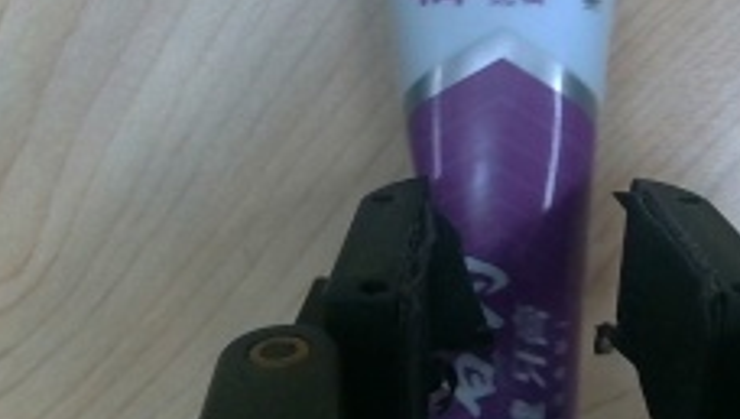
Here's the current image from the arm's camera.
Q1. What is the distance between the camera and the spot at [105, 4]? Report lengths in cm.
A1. 13.9 cm.

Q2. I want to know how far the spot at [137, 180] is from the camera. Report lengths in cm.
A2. 14.4 cm.

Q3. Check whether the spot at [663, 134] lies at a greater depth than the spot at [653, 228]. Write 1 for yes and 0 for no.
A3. 1

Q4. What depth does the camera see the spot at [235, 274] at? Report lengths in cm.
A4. 14.3 cm.

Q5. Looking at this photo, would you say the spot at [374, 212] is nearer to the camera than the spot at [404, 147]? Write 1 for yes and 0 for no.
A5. 1

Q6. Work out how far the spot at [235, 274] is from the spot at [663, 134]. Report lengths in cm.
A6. 8.5 cm.

